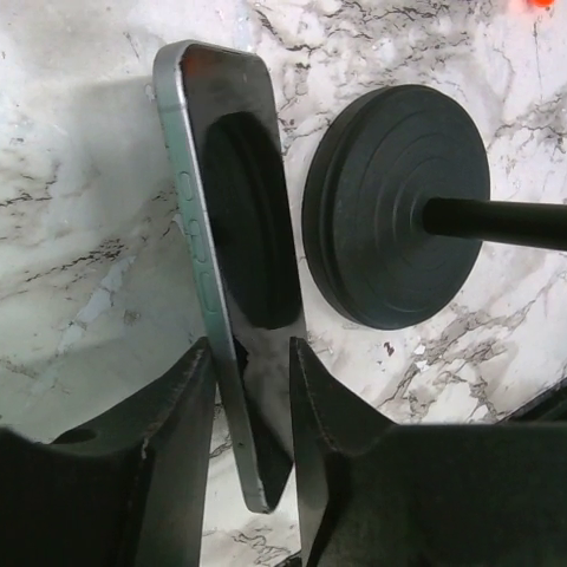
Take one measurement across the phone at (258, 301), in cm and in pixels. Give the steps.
True size ≈ 13.7 cm
Edges: (204, 44), (292, 462)
Size in pixels = √((292 − 204)² + (462 − 44)²) = 427 px
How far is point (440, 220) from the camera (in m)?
0.197
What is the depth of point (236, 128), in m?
0.135
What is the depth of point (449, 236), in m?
0.200
